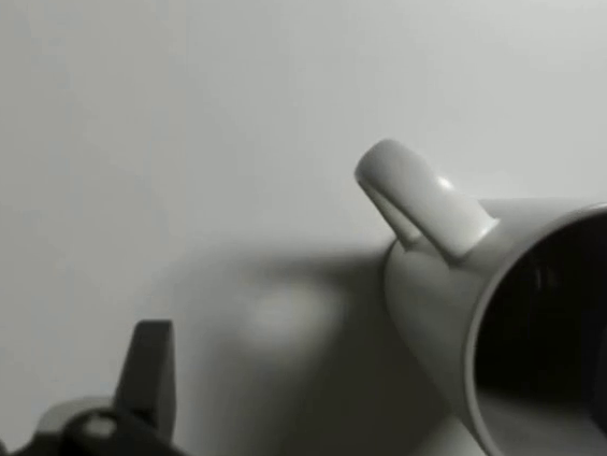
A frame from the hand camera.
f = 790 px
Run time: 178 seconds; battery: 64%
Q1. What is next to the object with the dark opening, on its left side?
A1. A soft dark shadow is next to it on the left.

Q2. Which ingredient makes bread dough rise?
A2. Yeast

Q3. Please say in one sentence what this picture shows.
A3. A pale mug with its handle pointing up and to the left is on a light, plain surface, with part of a dark gripper at the lower left.

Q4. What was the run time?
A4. 178 seconds

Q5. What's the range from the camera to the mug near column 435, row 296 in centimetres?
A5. 23.3 cm

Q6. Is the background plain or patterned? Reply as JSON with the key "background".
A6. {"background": "plain"}

